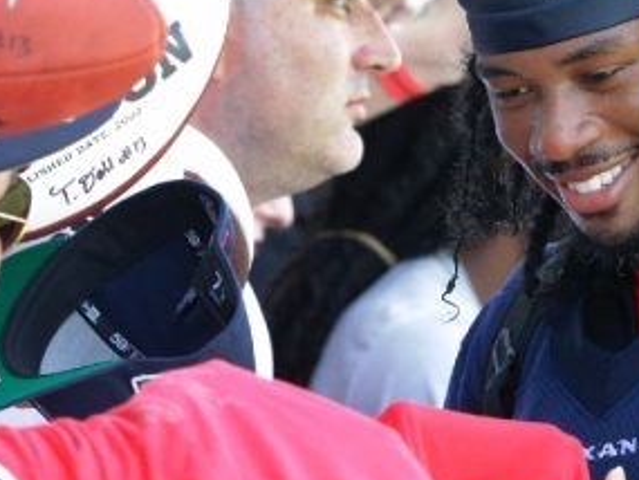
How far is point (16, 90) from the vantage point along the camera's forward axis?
200 centimetres

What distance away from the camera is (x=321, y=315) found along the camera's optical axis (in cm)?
450

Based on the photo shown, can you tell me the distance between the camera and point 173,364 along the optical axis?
2.47 m

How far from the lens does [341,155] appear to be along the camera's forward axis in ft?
13.1

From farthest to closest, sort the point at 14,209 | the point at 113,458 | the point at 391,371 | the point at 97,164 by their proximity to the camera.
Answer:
the point at 391,371, the point at 97,164, the point at 14,209, the point at 113,458

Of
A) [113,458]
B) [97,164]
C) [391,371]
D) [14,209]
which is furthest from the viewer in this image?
[391,371]

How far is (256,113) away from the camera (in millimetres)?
3946

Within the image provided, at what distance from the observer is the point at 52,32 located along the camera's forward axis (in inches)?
78.7

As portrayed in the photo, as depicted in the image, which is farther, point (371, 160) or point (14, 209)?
point (371, 160)

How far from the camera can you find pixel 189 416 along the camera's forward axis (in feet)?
6.56

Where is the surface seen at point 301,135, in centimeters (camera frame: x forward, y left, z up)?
(393, 3, 18)

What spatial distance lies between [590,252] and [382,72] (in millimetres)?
1326

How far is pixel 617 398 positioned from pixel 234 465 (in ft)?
2.93

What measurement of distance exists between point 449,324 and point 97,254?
1.44 meters

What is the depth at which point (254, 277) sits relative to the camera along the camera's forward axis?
4.99 m

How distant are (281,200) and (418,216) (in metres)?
0.43

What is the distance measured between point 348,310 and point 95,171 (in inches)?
58.8

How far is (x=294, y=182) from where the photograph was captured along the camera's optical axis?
3.98 m

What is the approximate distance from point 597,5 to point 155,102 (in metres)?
0.66

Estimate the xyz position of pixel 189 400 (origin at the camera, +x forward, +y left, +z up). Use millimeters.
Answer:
(2036, 116, -143)

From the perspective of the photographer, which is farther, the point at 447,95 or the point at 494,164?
the point at 447,95

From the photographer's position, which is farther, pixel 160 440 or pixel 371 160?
pixel 371 160

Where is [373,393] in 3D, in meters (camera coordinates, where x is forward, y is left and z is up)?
(4.13, -0.10, -0.28)
